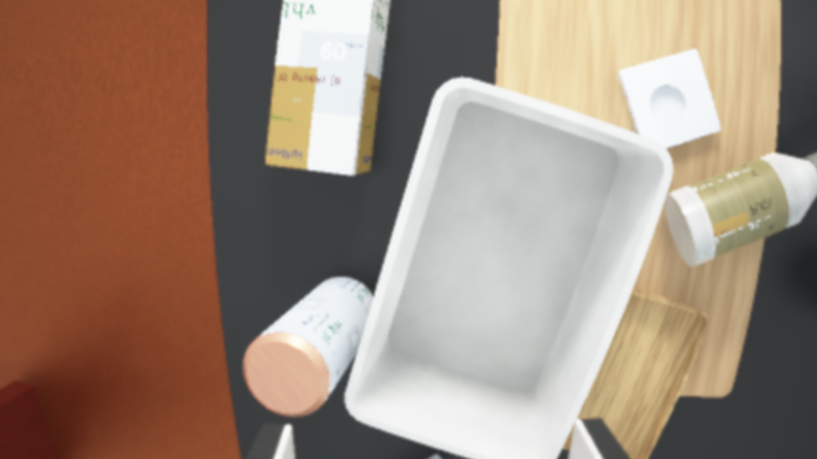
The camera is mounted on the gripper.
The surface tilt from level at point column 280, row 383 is 0 deg.
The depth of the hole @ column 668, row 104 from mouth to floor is 0.6cm.
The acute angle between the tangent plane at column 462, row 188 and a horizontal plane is 0 deg.
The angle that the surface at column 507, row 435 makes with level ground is 90 deg.
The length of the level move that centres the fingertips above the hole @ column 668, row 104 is 16.9cm.
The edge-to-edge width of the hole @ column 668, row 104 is 2.9cm.
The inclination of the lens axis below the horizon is 77 deg.
